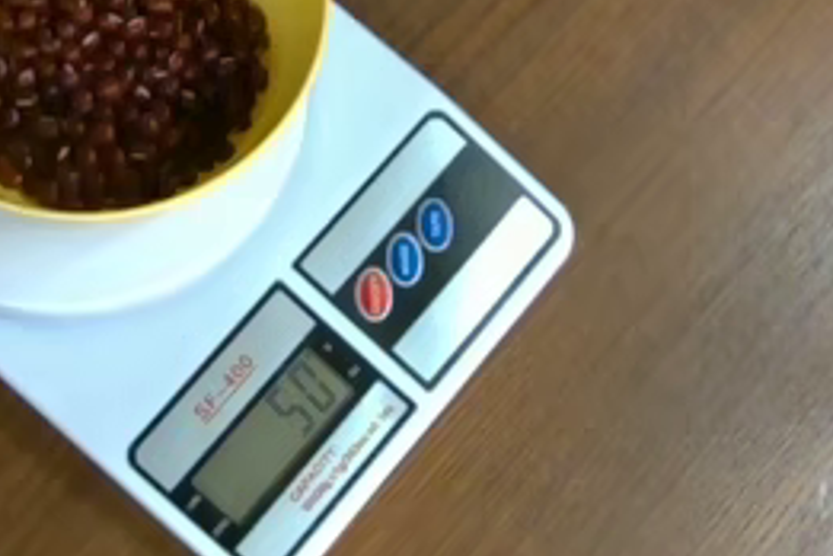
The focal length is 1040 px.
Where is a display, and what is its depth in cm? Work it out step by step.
Location: (311, 394)
Opposite edges: (214, 506), (331, 367)
Span in pixels = √((331 - 214)² + (506 - 367)²) = 182 px
Actual span ≈ 5.3 cm
Depth = focal length × actual span / span in pixels = 1040 × 5.3 / 182 = 30.3 cm
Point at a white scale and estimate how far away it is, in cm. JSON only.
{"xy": [247, 337], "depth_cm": 30.4}
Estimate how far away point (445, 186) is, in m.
0.32
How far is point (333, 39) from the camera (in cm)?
32.4
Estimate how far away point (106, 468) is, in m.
0.29
